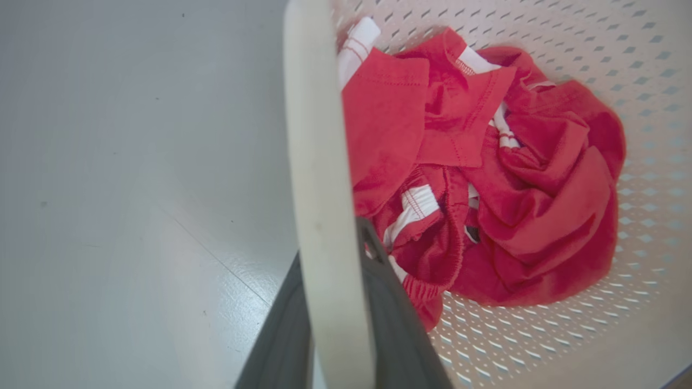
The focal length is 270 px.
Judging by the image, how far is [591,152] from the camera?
0.20 m

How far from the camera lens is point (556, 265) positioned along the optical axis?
210 mm

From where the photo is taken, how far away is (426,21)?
0.17 meters

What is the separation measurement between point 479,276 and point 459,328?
0.06 meters

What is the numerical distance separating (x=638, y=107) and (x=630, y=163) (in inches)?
1.68

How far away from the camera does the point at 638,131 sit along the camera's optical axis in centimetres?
19.0

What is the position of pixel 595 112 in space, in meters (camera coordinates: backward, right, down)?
(-0.204, 0.196, -0.075)

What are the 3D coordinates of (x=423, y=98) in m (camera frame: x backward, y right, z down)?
(-0.169, 0.049, -0.068)

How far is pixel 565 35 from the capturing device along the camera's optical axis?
7.53 inches

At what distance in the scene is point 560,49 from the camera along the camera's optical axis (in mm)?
203

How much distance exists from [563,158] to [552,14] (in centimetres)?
10.1

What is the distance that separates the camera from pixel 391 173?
17.6 cm

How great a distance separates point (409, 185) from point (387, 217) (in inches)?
1.09

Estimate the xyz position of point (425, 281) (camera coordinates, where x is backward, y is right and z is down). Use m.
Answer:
(-0.193, 0.057, 0.054)

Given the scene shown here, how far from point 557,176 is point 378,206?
0.13 metres

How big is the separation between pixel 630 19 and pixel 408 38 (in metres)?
0.15

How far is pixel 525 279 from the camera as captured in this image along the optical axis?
0.718 feet

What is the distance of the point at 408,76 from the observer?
16.9 centimetres
